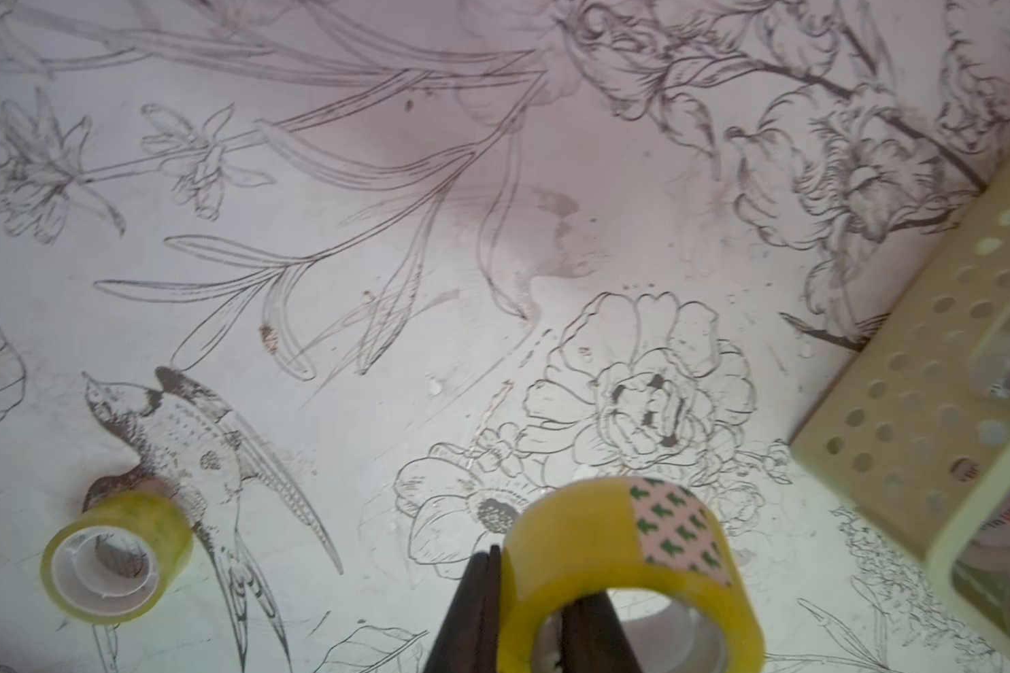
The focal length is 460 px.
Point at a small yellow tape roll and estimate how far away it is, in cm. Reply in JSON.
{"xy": [113, 559], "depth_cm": 18.7}
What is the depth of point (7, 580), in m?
0.183
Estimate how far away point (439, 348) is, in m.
0.193
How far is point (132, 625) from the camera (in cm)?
19.4
